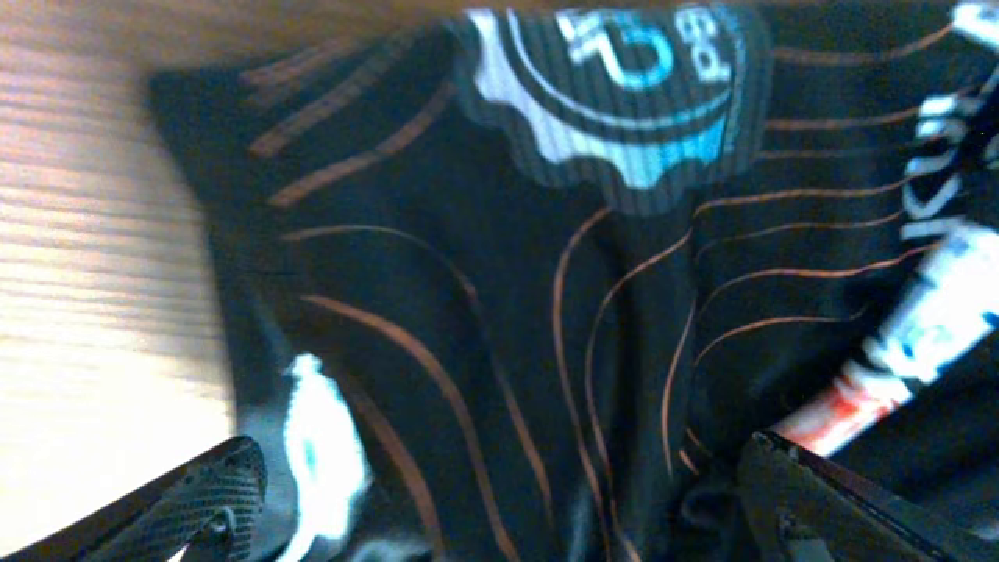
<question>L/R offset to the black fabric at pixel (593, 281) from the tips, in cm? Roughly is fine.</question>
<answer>right: 2 centimetres</answer>
